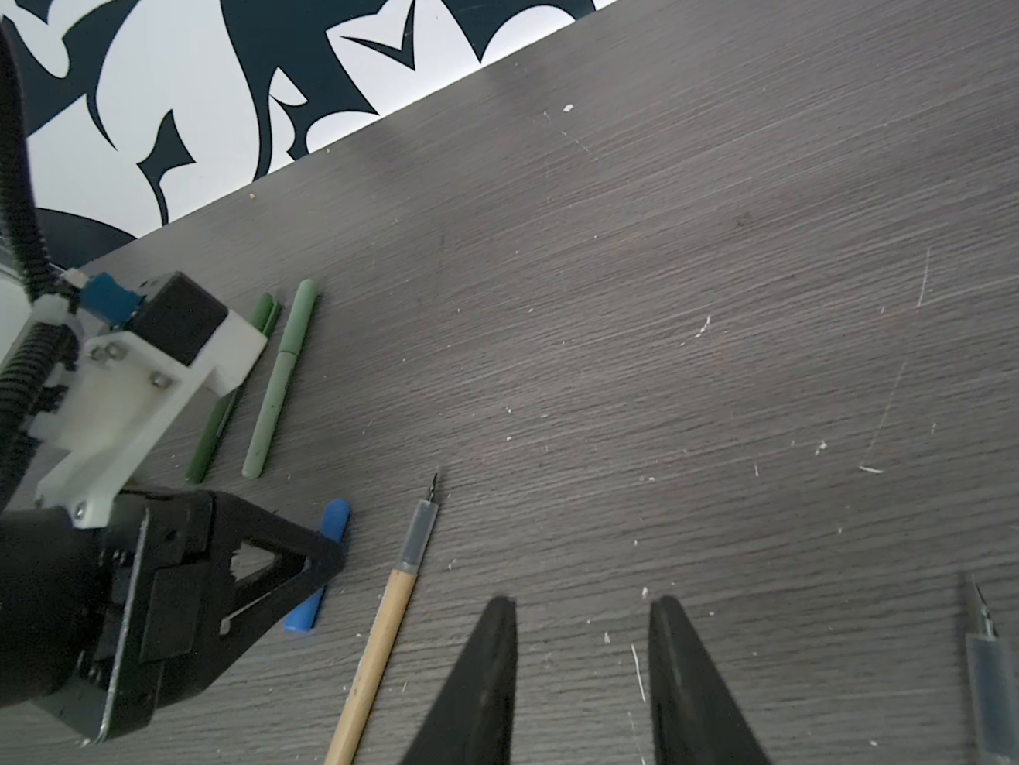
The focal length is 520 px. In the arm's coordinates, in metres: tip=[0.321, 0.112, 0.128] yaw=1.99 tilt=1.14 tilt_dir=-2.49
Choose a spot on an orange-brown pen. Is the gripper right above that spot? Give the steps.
Orange-brown pen: pixel (988, 683)
Spot straight below the gripper: (728, 666)
Offset right in the picture ≈ 0.075 m
Offset up in the picture ≈ -0.006 m
Picture right, in the arm's axes = (cos(yaw), sin(yaw)) = (cos(1.99), sin(1.99)) = (-0.407, 0.913)
Picture up, in the arm's axes = (-sin(yaw), cos(yaw)) = (-0.913, -0.407)
Move = offset right * picture right + offset up * picture up = 0.075 * (-0.407, 0.913) + (-0.006) * (-0.913, -0.407) = (-0.025, 0.071) m
New position = tip + move = (0.321, 0.112) + (-0.025, 0.071) = (0.296, 0.183) m
Distance to move = sqrt((-0.025)^2 + 0.071^2) = 0.075 m
Lined up (within 0.02 m)? 0.075 >= 0.02, so no
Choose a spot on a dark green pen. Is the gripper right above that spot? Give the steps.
Dark green pen: pixel (209, 448)
Spot straight below the gripper: (728, 666)
Offset right in the picture ≈ -0.328 m
Offset up in the picture ≈ 0.129 m
Picture right, in the arm's axes = (cos(yaw), sin(yaw)) = (cos(1.99), sin(1.99)) = (-0.407, 0.913)
Picture up, in the arm's axes = (-sin(yaw), cos(yaw)) = (-0.913, -0.407)
Move = offset right * picture right + offset up * picture up = -0.328 * (-0.407, 0.913) + 0.129 * (-0.913, -0.407) = (0.016, -0.352) m
New position = tip + move = (0.321, 0.112) + (0.016, -0.352) = (0.337, -0.240) m
Distance to move = sqrt(0.016^2 + (-0.352)^2) = 0.352 m
Lined up (within 0.02 m)? 0.352 >= 0.02, so no
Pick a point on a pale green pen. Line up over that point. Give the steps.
Pale green pen: pixel (282, 385)
Spot straight below the gripper: (728, 666)
Offset right in the picture ≈ -0.272 m
Offset up in the picture ≈ 0.161 m
Picture right, in the arm's axes = (cos(yaw), sin(yaw)) = (cos(1.99), sin(1.99)) = (-0.407, 0.913)
Picture up, in the arm's axes = (-sin(yaw), cos(yaw)) = (-0.913, -0.407)
Move = offset right * picture right + offset up * picture up = -0.272 * (-0.407, 0.913) + 0.161 * (-0.913, -0.407) = (-0.036, -0.314) m
New position = tip + move = (0.321, 0.112) + (-0.036, -0.314) = (0.285, -0.202) m
Distance to move = sqrt((-0.036)^2 + (-0.314)^2) = 0.316 m
Lined up to begin with (within 0.02 m)? 0.316 >= 0.02, so no
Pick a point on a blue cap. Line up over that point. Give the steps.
Blue cap: pixel (334, 518)
Spot straight below the gripper: (728, 666)
Offset right in the picture ≈ -0.196 m
Offset up in the picture ≈ 0.070 m
Picture right, in the arm's axes = (cos(yaw), sin(yaw)) = (cos(1.99), sin(1.99)) = (-0.407, 0.913)
Picture up, in the arm's axes = (-sin(yaw), cos(yaw)) = (-0.913, -0.407)
Move = offset right * picture right + offset up * picture up = -0.196 * (-0.407, 0.913) + 0.070 * (-0.913, -0.407) = (0.016, -0.207) m
New position = tip + move = (0.321, 0.112) + (0.016, -0.207) = (0.337, -0.095) m
Distance to move = sqrt(0.016^2 + (-0.207)^2) = 0.208 m
Lined up to begin with (within 0.02 m)? 0.208 >= 0.02, so no
